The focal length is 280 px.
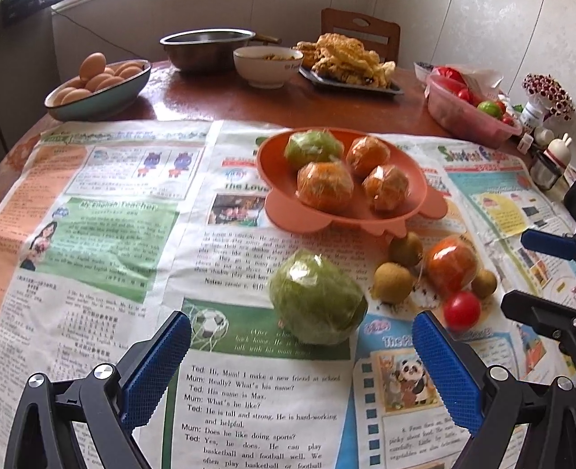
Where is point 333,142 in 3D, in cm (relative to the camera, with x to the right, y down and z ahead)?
(3.9, -8.1, 23.0)

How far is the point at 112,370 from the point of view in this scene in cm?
6.4

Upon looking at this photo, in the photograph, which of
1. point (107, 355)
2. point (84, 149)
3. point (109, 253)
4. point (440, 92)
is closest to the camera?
point (107, 355)

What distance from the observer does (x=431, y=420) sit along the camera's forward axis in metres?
0.123

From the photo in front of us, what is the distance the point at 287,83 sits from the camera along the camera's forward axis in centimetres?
43.0

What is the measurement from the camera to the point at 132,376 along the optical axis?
67 millimetres

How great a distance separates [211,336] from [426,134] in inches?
16.10

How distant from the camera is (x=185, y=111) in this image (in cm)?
32.9

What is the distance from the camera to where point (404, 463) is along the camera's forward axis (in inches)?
4.13

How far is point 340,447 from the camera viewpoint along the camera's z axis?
0.371ft

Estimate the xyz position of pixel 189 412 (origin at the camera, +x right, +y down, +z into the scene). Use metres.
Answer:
(-0.054, 0.094, 0.118)

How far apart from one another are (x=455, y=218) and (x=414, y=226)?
60mm

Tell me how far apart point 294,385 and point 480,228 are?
0.808 ft

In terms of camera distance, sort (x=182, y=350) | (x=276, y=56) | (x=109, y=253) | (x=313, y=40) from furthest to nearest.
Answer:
(x=313, y=40)
(x=276, y=56)
(x=109, y=253)
(x=182, y=350)

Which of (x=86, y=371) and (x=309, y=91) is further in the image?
(x=309, y=91)

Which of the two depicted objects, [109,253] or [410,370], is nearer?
[410,370]

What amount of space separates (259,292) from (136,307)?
0.082 m

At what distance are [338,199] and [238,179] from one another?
93 mm

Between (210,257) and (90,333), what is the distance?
0.100 metres

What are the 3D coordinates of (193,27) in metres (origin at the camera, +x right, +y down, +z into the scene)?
(-0.414, -0.886, 0.886)

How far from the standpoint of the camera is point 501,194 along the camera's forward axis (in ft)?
0.984

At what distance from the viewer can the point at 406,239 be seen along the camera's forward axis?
0.186 metres
